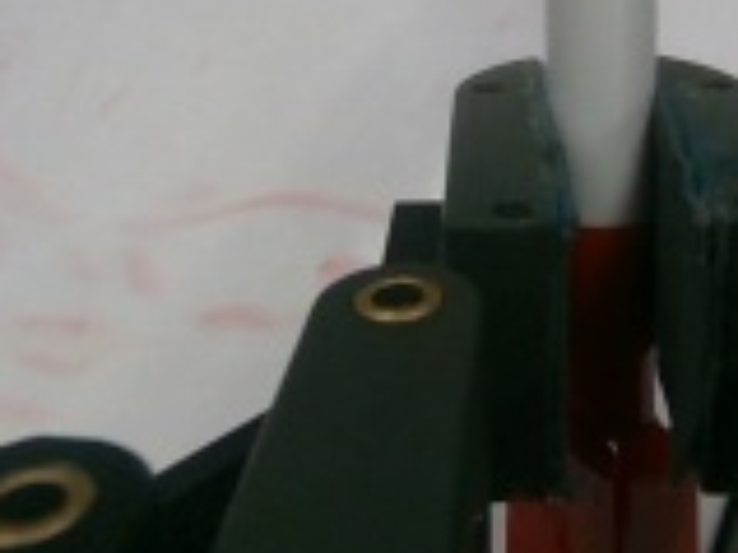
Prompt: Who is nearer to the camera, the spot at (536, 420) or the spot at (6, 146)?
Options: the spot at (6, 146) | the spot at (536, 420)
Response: the spot at (536, 420)

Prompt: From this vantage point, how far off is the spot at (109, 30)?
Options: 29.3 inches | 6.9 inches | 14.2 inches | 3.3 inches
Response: 6.9 inches

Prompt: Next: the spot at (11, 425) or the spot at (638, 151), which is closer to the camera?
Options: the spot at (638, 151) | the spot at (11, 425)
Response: the spot at (638, 151)

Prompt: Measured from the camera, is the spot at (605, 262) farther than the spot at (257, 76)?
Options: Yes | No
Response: No

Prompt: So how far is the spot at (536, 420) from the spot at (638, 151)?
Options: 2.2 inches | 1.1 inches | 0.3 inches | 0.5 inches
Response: 1.1 inches

